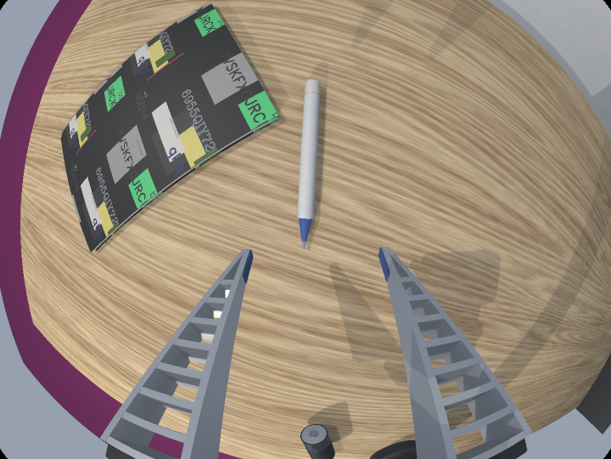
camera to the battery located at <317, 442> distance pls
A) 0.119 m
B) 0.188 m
B
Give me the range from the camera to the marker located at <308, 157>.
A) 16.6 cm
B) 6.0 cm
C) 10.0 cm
A
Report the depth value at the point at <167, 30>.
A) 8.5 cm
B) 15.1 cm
B
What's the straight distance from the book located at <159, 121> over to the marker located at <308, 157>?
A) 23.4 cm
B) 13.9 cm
B
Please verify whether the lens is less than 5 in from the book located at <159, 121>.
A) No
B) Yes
A
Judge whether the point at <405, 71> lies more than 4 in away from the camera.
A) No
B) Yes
B
